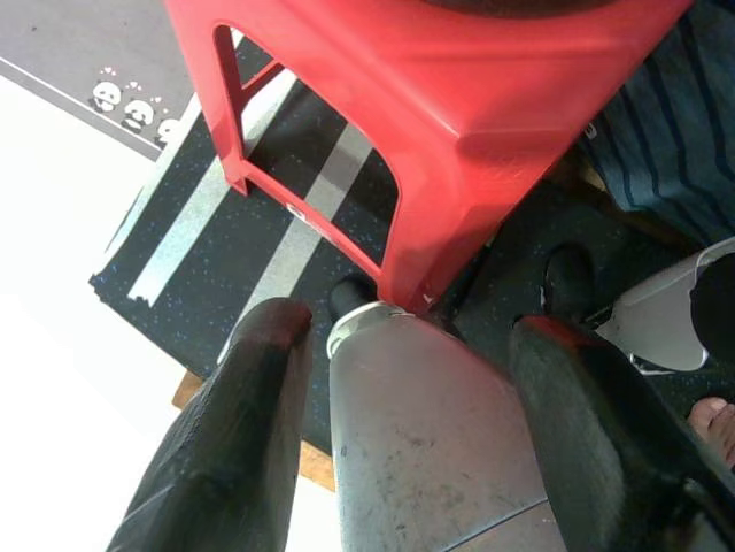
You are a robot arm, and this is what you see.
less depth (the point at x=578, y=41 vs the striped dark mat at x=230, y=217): The point at x=578, y=41
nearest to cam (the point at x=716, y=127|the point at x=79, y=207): The point at x=716, y=127
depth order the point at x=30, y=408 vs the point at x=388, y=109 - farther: The point at x=30, y=408
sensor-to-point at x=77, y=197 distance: 0.671m
